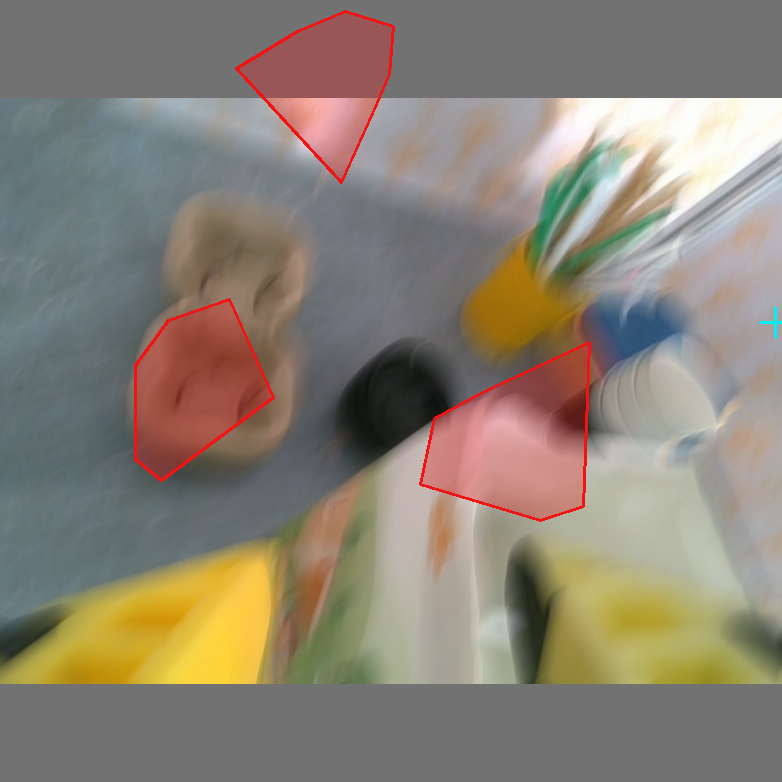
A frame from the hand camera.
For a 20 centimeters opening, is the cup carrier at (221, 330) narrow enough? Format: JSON {"result": true}
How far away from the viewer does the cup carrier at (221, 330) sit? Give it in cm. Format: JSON {"result_cm": 34.5}
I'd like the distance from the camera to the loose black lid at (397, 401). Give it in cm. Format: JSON {"result_cm": 41.1}
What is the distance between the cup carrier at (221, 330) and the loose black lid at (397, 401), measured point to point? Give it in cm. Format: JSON {"result_cm": 15.3}
